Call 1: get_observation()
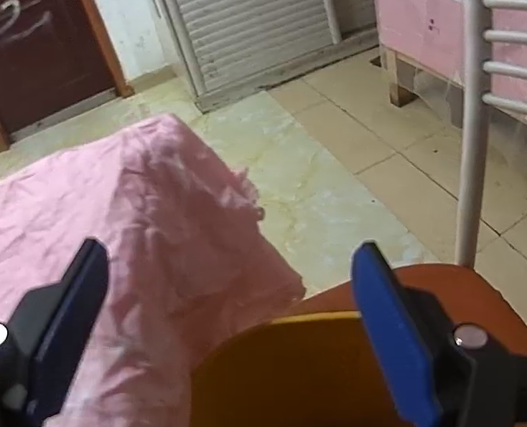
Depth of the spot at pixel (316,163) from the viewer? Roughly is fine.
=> around 155 centimeters
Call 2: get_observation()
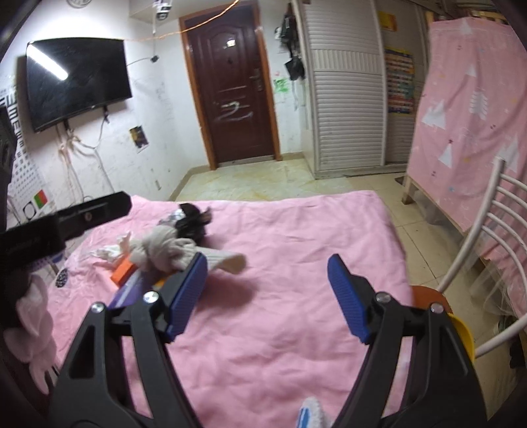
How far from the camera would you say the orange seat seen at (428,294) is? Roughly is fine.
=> around 43 centimeters
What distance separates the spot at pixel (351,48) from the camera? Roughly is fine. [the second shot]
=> around 121 centimeters
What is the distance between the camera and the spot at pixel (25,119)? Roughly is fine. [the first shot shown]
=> around 230 centimeters
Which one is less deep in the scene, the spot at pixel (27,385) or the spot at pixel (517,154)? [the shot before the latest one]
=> the spot at pixel (27,385)
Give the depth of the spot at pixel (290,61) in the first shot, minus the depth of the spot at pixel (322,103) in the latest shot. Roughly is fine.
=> 49 centimeters
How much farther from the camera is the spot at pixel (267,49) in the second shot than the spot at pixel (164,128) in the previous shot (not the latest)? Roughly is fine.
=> 129 centimeters
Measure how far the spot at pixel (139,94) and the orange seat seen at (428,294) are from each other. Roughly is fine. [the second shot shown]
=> around 228 centimeters
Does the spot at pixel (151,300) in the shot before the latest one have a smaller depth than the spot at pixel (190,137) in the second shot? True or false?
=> true
